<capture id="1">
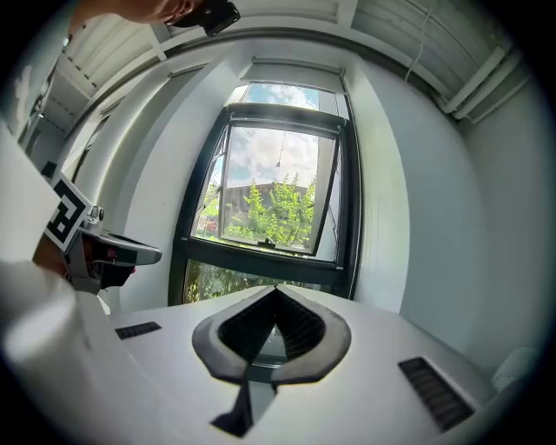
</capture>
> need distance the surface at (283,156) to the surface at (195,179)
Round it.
0.52 meters
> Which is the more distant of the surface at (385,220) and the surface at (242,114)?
the surface at (242,114)
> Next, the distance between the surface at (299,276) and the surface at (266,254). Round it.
0.16 meters
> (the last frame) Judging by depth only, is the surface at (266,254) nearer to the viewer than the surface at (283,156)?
yep
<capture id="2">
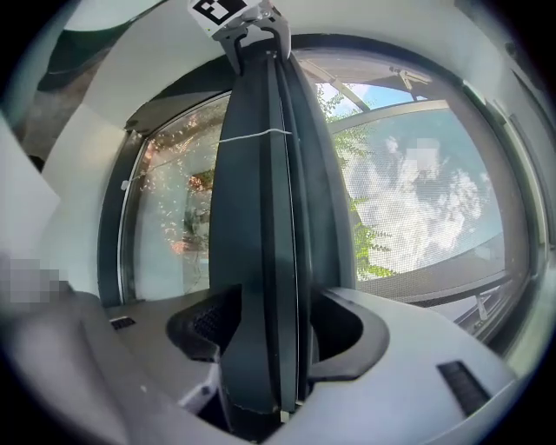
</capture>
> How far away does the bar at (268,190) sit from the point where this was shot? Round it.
0.12 meters
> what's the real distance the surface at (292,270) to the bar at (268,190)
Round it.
0.07 meters
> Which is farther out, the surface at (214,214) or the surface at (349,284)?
the surface at (214,214)
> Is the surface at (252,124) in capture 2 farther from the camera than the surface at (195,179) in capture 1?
nope
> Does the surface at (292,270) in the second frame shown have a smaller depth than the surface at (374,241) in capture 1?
yep
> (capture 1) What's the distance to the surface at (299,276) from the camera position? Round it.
0.50 meters
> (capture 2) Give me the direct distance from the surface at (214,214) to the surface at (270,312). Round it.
0.11 meters
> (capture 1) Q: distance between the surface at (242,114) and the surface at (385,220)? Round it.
0.89 meters
